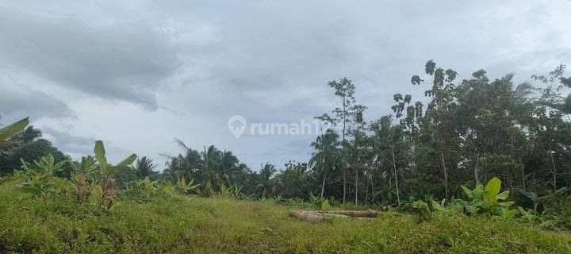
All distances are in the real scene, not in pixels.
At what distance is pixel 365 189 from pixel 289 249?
31.0 metres

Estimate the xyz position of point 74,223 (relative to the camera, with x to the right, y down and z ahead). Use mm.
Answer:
(-3387, 1550, 6828)

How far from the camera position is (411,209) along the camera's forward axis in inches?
344

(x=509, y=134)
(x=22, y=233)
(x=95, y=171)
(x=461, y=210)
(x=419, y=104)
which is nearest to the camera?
(x=22, y=233)

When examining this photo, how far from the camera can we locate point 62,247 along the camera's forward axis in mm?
5941

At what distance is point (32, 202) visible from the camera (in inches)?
299

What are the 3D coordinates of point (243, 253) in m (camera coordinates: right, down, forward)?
(-0.69, 2.04, 6.86)

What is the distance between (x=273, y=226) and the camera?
938 cm

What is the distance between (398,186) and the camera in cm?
3459

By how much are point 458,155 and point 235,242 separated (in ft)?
70.5

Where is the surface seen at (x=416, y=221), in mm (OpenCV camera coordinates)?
(2342, 1677, 7574)

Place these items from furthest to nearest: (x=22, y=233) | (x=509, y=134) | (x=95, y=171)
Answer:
(x=509, y=134), (x=95, y=171), (x=22, y=233)

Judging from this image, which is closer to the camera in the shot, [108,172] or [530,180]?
[108,172]

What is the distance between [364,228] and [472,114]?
772 inches

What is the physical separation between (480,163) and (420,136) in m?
4.67

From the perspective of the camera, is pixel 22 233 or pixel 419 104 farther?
pixel 419 104

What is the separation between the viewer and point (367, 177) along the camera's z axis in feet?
120

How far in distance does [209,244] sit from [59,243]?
2.24 m

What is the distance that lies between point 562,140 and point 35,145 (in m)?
37.3

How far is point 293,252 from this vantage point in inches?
272

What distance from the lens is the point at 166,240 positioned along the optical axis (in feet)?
23.5

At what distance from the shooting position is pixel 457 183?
90.4ft

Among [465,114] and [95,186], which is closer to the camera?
[95,186]
